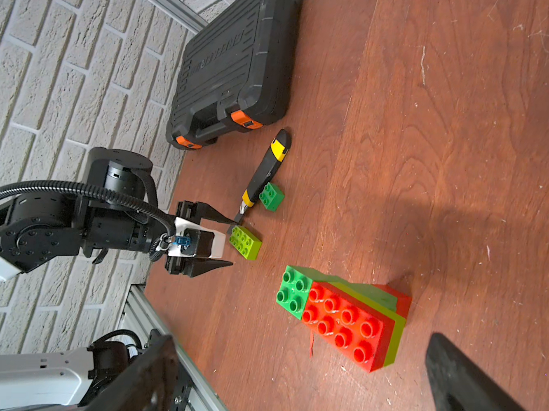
fingertip advance needed to reach the lime lego brick seen at <243, 240>: 326 mm.
the lime lego brick seen at <243, 240> left or right of hand: Left.
